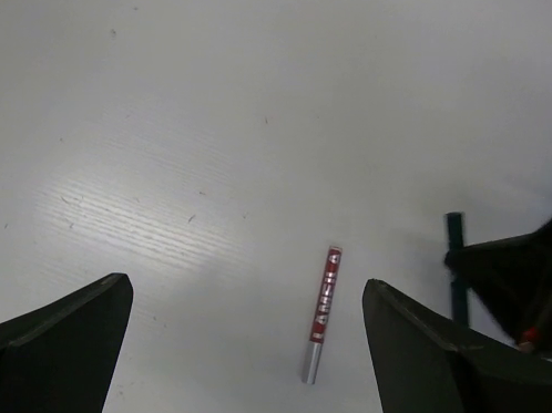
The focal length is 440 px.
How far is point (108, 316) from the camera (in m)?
0.130
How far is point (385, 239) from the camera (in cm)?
43.4
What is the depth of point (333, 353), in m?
0.419
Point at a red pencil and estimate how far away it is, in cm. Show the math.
Pixel: (323, 313)
Endpoints: (307, 383), (335, 247)
Size in pixels = sqrt((335 - 307)**2 + (383 - 247)**2) = 139 px
True size ~ 13.2 cm
Distance from the camera = focal length * true size / size in pixels = 440 * 13.2 / 139 = 41.8 cm
